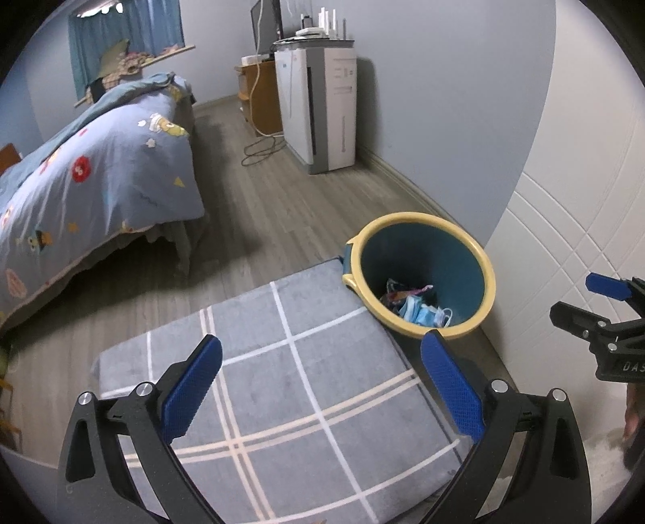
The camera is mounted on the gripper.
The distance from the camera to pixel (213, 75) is 206.7 centimetres.
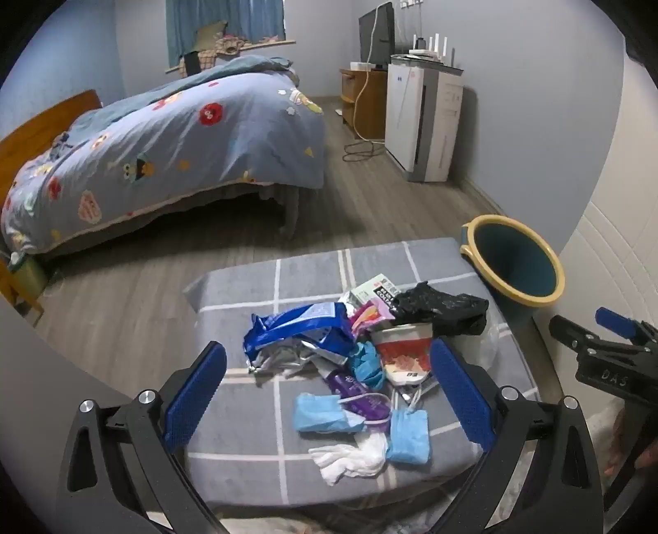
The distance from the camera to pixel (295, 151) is 69.0 centimetres.
